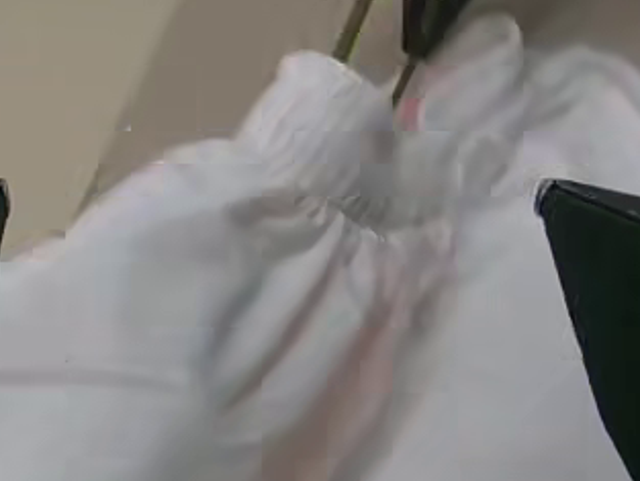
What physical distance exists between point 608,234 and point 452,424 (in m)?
0.200

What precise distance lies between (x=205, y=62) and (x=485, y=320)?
239 mm

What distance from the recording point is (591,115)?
1.208 feet

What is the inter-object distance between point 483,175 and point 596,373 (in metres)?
0.262

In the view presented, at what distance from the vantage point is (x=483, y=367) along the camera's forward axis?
0.296 meters

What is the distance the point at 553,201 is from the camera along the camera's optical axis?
10.9cm

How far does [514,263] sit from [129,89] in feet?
0.806

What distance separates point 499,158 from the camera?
36.0 cm

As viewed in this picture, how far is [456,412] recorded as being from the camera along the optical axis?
0.943 feet

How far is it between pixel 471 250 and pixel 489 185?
0.039m

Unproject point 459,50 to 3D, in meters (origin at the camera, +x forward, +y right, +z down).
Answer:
(0.394, 0.066, -0.092)

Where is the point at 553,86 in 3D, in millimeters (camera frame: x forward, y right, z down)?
(378, 104, -70)

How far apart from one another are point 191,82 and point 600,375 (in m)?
0.381

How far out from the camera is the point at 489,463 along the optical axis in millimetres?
277

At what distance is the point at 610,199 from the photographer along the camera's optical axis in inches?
3.91

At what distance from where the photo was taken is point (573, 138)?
1.196ft

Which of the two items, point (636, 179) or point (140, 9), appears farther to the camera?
point (140, 9)

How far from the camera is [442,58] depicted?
395 millimetres

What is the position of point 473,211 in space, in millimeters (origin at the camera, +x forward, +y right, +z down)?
(344, 62, -12)
